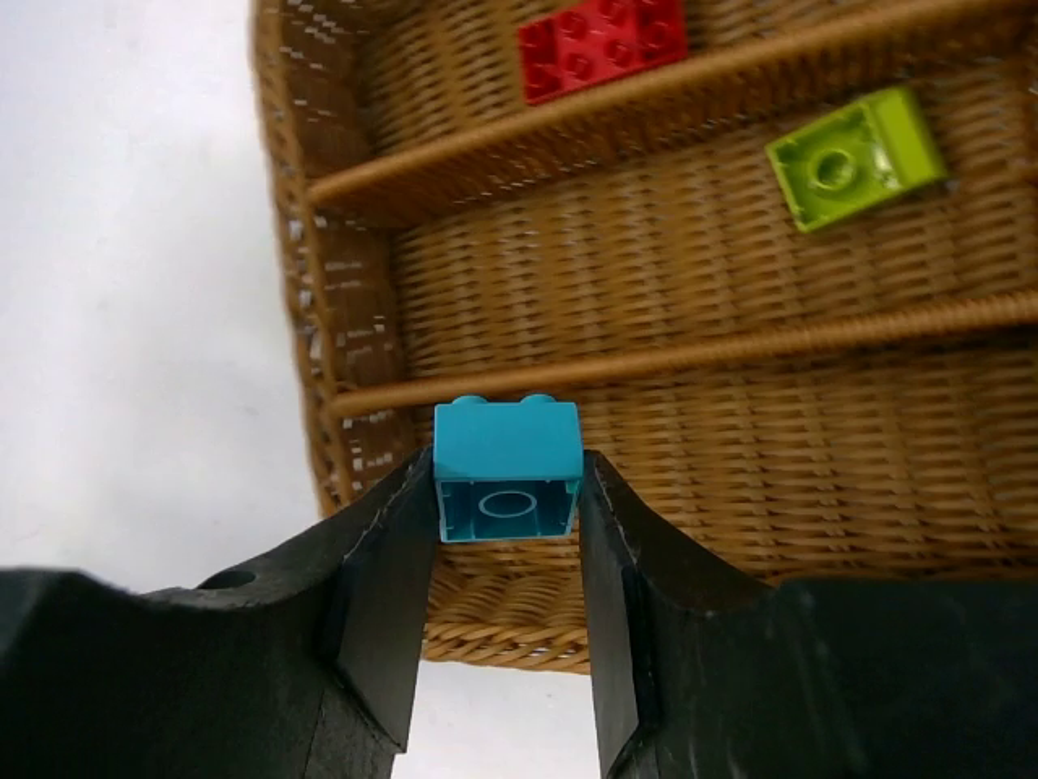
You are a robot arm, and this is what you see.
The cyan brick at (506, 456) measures 0.031m across.
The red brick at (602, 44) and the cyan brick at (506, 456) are 0.177m apart.
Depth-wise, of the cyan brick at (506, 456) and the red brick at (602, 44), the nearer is the cyan brick.
